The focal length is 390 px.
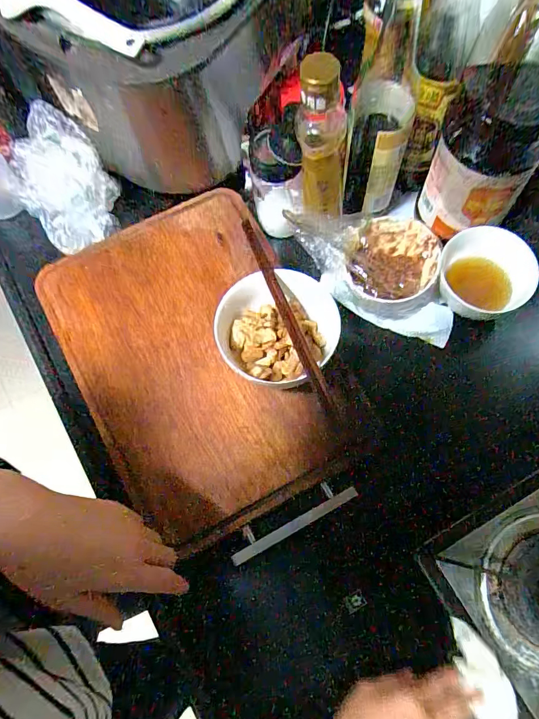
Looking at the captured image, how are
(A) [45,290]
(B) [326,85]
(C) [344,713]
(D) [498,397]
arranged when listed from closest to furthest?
(C) [344,713], (B) [326,85], (D) [498,397], (A) [45,290]

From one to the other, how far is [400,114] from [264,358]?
0.31 m

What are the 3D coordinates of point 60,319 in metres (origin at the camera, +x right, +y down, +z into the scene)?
(-0.244, -0.038, 0.509)

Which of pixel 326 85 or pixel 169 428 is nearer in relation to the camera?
pixel 326 85

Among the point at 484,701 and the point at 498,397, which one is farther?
the point at 498,397

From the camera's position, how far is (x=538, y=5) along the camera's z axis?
0.34 meters

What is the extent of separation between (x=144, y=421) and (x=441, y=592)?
37.4 cm

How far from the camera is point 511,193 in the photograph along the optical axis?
433mm

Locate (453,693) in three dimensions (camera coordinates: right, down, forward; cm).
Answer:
(17.0, 31.2, 29.3)

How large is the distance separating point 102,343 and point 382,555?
40.3cm

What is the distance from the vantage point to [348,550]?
37.9 centimetres

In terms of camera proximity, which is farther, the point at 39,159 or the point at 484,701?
the point at 39,159

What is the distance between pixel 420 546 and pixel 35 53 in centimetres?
65.0

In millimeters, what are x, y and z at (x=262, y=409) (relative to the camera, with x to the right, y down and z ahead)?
(-7, 61, 437)

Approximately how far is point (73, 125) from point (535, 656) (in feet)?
2.51

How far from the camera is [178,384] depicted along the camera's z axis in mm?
466

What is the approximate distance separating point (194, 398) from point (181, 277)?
0.16 metres

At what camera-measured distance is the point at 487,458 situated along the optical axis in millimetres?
400

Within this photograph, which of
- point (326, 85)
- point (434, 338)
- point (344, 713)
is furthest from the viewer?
point (434, 338)

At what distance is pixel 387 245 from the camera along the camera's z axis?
1.660 ft

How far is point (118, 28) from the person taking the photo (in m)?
0.45

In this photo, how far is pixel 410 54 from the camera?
411 millimetres

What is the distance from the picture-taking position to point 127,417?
453mm
